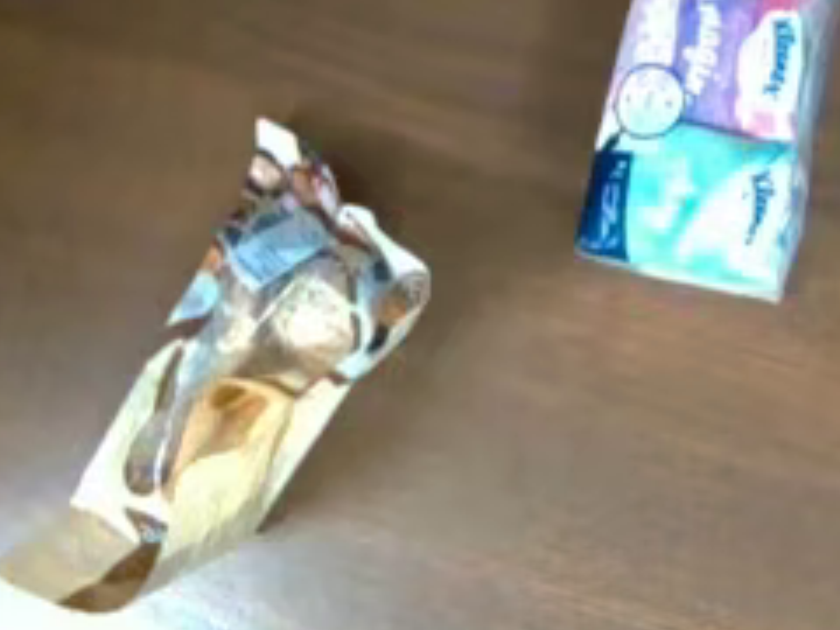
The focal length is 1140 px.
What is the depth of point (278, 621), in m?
0.470
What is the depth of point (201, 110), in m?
0.518
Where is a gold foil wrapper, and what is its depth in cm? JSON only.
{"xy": [302, 302], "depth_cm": 43.3}
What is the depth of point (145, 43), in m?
0.532
